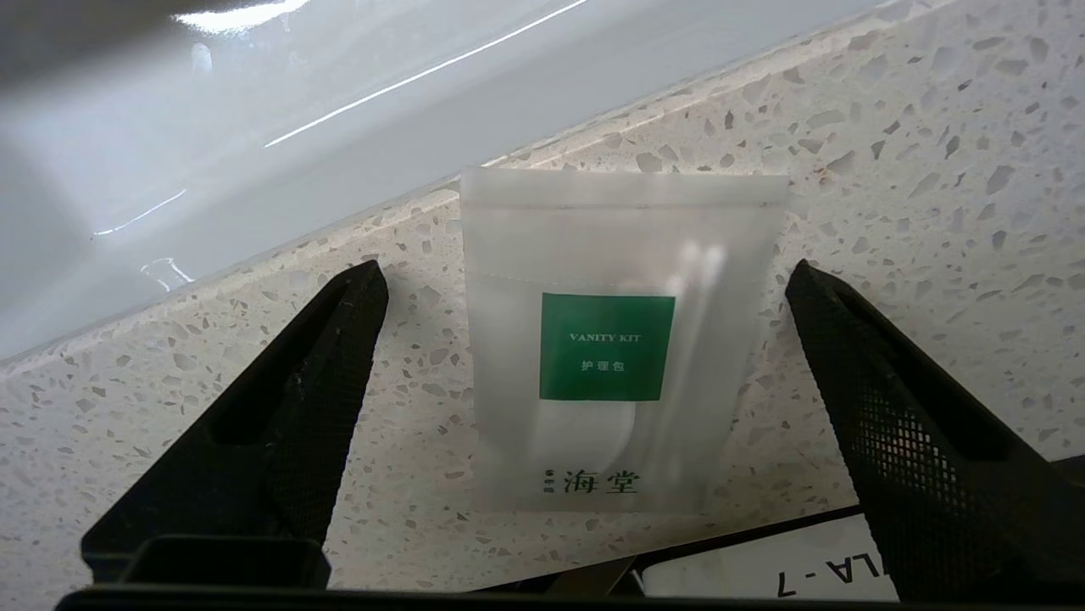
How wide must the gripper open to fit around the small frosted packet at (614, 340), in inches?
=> 3 inches
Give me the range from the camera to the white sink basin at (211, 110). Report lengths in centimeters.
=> 24 centimeters
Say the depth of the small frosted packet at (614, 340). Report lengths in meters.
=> 0.13 meters
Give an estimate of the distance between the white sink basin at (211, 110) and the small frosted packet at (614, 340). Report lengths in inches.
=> 8 inches
